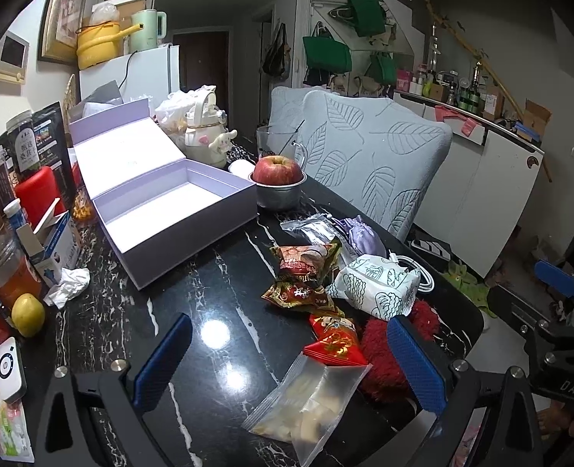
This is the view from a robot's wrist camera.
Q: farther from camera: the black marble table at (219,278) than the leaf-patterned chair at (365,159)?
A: no
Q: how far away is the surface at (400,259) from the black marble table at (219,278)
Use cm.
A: 24
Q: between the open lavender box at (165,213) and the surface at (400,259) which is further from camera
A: open lavender box at (165,213)
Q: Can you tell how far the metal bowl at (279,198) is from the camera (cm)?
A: 37
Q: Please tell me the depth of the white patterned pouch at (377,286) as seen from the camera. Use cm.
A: 21
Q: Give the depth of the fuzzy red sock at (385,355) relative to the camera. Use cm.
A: 16
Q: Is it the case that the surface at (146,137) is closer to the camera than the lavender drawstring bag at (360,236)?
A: no
